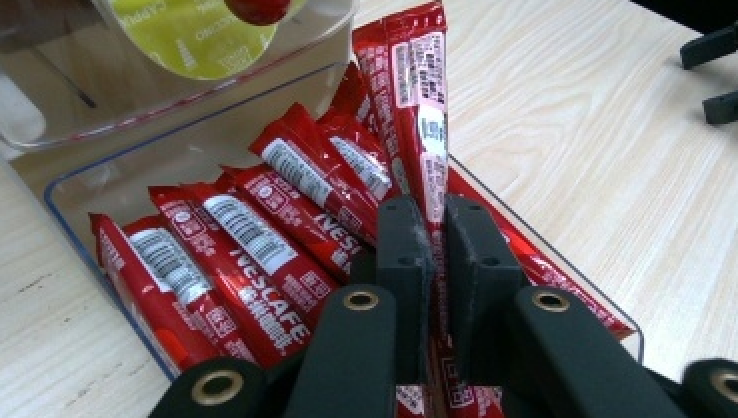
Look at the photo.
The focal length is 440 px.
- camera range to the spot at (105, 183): 142 millimetres
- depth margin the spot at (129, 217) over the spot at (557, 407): 104 millimetres
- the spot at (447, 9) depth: 400 millimetres
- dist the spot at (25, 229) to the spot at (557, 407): 251 millimetres
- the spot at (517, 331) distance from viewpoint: 68 millimetres
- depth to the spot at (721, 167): 304 millimetres
